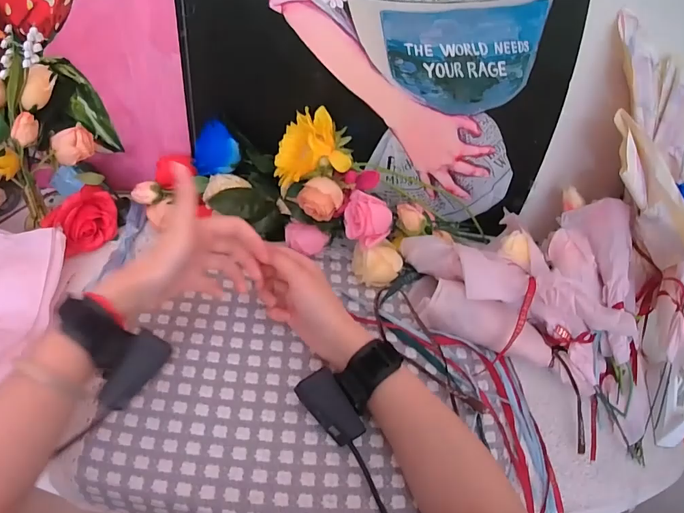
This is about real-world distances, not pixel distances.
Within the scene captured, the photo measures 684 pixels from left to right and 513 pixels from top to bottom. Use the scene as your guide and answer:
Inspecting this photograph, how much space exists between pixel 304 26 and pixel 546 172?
0.36 metres

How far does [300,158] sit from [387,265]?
149 millimetres

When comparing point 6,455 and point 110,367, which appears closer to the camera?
point 6,455

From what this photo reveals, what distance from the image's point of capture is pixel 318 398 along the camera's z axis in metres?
0.35

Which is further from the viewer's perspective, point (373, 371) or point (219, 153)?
point (219, 153)

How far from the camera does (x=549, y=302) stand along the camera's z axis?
0.41 m

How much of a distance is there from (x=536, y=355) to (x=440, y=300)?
13.8 cm

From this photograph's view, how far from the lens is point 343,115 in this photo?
0.47 meters

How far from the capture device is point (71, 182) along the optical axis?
45.0 centimetres

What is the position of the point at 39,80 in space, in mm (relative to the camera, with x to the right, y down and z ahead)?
(-313, -205, 340)

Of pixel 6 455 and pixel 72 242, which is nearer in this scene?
pixel 6 455

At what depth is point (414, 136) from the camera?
49.5 centimetres

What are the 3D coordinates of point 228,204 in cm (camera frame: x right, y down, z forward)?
(-12.7, -5.9, 45.9)

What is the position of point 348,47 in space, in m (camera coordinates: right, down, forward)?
(0.021, -0.222, 0.415)

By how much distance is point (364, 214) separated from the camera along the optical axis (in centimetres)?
44.6

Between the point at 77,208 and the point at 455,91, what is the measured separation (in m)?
0.47

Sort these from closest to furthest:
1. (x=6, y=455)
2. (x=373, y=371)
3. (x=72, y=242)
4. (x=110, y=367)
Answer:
(x=6, y=455) < (x=110, y=367) < (x=373, y=371) < (x=72, y=242)

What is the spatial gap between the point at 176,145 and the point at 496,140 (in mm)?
409

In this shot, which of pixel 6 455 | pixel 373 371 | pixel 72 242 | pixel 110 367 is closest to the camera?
pixel 6 455

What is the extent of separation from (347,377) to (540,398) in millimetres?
249

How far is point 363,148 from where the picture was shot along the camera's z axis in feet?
1.66

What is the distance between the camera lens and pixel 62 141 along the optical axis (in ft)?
1.15

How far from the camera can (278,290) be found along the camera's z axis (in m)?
0.43
